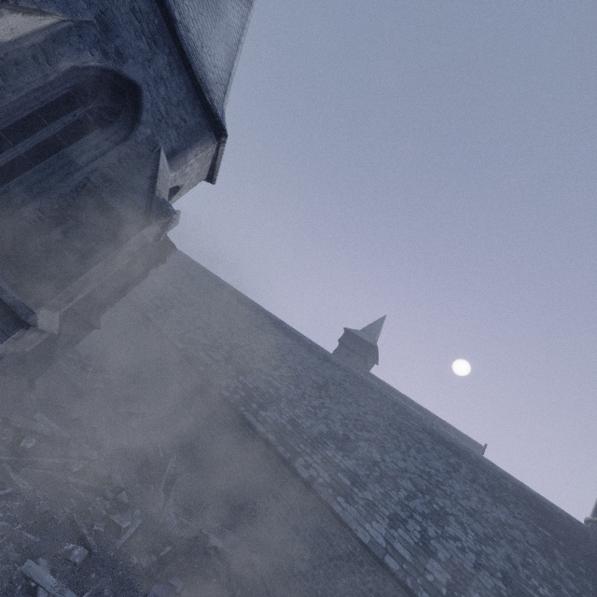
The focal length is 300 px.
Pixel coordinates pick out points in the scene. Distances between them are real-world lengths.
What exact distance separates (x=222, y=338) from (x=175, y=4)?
596 inches

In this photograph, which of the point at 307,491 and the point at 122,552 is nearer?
the point at 122,552

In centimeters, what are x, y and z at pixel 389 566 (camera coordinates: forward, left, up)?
(889, -271, -799)

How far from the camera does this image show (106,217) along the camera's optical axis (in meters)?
5.71

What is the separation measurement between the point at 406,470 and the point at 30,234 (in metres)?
14.6

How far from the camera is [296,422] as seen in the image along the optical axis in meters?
13.3

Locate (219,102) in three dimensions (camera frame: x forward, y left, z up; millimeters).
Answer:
(6887, 1819, 4530)

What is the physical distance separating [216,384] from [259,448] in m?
3.61

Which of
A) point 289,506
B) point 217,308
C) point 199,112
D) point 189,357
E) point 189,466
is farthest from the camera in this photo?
point 217,308

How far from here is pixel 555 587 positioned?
992 centimetres

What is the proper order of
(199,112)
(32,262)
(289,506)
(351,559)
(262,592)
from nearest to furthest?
(32,262) → (199,112) → (262,592) → (351,559) → (289,506)

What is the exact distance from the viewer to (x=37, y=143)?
5.19 meters

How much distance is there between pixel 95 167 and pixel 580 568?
19432 millimetres

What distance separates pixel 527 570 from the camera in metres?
10.2

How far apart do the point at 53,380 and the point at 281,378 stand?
9.67 metres

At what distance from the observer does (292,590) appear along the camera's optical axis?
365 inches

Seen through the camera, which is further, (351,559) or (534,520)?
(534,520)

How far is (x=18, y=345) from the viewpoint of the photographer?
5043mm

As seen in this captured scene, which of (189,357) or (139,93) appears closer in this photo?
(139,93)

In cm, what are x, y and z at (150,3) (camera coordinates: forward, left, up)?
(502, 249, 497)

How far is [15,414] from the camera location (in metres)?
6.20

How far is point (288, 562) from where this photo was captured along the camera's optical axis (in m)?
9.67

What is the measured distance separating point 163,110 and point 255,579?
10.8 m
